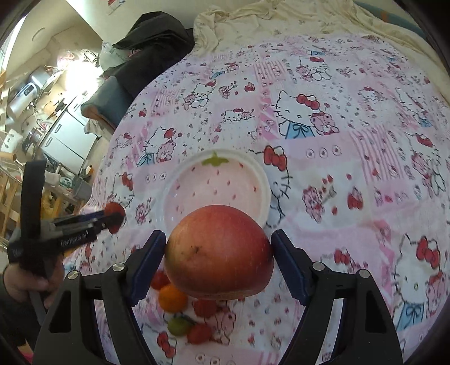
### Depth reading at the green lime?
approximately 171 mm

